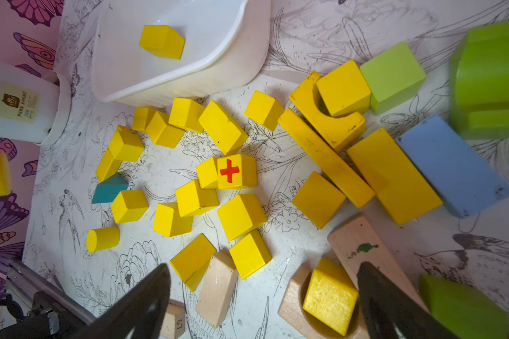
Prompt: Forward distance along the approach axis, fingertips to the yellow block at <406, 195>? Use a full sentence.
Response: The gripper's remaining advance to be level with the yellow block at <406, 195> is 4.7 centimetres.

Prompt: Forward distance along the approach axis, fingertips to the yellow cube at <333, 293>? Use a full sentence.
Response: The gripper's remaining advance to be level with the yellow cube at <333, 293> is 1.9 centimetres.

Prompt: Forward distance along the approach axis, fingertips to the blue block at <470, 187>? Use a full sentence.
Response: The gripper's remaining advance to be level with the blue block at <470, 187> is 3.8 centimetres.

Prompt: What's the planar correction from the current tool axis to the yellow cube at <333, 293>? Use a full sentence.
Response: Aligning the claw with the yellow cube at <333, 293> in the gripper frame takes 4.8 centimetres right and 4.4 centimetres down.

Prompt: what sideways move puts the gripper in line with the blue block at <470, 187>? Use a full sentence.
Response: Relative to the jaws, the side-to-side position of the blue block at <470, 187> is 12.7 centimetres right.

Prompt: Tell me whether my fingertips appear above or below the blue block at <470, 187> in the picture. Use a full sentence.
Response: In the picture, the fingertips are below the blue block at <470, 187>.

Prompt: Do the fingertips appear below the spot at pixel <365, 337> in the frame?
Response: No.

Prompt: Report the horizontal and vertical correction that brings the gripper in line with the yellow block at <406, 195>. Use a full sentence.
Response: The lateral and vertical move bringing the gripper in line with the yellow block at <406, 195> is 9.8 centimetres right and 1.2 centimetres up.

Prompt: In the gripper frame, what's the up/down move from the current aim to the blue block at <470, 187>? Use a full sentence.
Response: In the gripper's frame, the blue block at <470, 187>'s up/down displacement from the approach line is 2.4 centimetres up.

